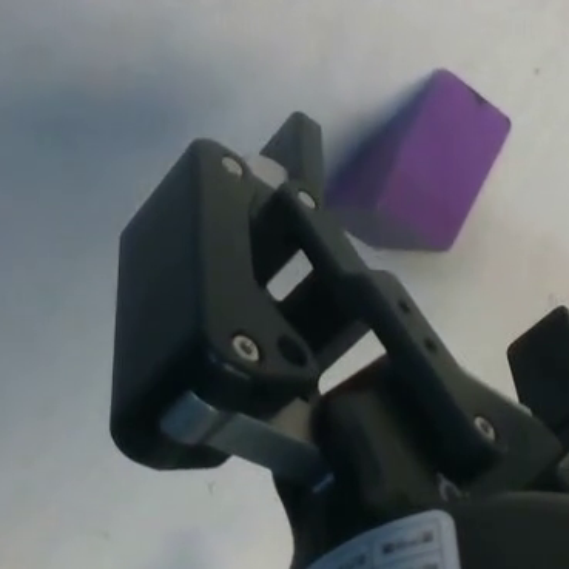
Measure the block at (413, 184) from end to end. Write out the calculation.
True size ~ 5.3 cm
Edge pixels: (367, 242), (483, 97)
Size in pixels = sqrt((483 - 367)**2 + (242 - 97)**2) = 186 px
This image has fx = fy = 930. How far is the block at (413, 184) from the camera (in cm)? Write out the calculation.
Distance from the camera = focal length * true size / size in pixels = 930 * 5.3 / 186 = 26.5 cm
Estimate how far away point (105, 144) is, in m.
0.28
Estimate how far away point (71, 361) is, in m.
0.34
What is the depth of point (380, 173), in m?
0.26
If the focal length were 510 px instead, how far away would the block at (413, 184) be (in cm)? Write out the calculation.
Distance from the camera = focal length * true size / size in pixels = 510 * 5.3 / 186 = 14.5 cm
